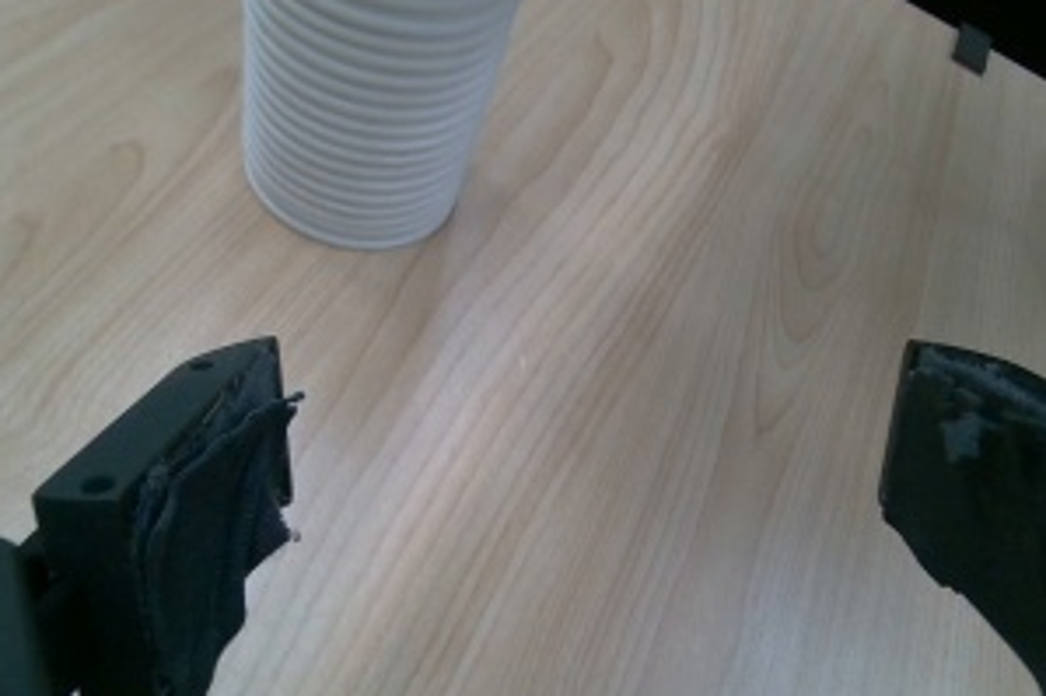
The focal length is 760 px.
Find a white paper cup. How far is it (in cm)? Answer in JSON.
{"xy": [372, 26], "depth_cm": 17.9}
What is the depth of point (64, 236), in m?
0.22
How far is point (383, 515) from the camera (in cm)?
20.2
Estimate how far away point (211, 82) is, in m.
0.27
